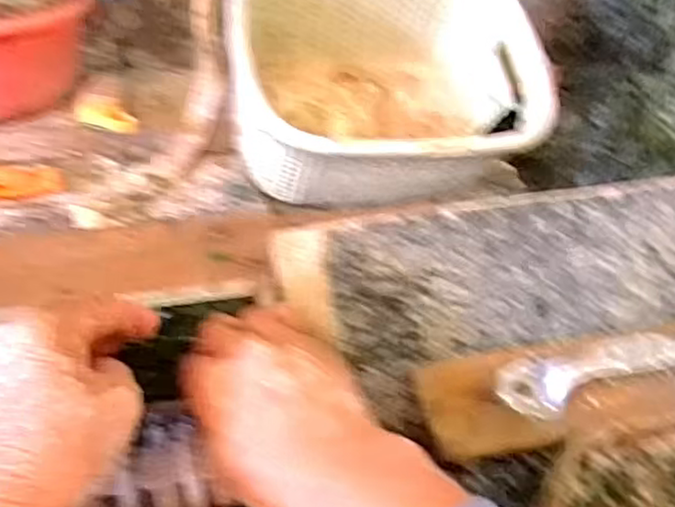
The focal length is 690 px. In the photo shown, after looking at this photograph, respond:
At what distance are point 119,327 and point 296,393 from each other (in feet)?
0.28

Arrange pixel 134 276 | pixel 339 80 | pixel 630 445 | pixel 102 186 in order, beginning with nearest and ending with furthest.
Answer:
pixel 630 445 → pixel 134 276 → pixel 102 186 → pixel 339 80

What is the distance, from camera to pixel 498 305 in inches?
16.53

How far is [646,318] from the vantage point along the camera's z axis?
429mm

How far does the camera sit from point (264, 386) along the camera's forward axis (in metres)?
0.31

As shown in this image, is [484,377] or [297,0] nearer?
[484,377]

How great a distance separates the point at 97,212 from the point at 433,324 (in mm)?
256

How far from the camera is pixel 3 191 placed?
1.729 ft

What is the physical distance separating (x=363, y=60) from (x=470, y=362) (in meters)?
0.35

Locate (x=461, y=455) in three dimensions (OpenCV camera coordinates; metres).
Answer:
(0.061, 0.100, 0.344)

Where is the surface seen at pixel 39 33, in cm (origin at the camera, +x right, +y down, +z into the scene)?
(-22.5, -16.6, 52.8)

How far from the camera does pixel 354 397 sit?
32.3 cm

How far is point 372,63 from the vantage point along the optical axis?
63.2 cm

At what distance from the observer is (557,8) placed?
2.595 ft

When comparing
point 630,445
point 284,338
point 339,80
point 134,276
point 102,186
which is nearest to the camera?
point 284,338

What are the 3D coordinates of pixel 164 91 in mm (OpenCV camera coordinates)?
(-156, -147, 629)

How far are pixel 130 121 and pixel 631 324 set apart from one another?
0.40 metres

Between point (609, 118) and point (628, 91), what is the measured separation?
1.28 inches

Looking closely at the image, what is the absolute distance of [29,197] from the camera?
0.53 metres

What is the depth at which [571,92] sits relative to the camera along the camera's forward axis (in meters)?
0.71

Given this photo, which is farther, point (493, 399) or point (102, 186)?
point (102, 186)

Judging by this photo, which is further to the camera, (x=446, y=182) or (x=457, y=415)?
(x=446, y=182)

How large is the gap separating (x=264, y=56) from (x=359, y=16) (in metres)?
0.09
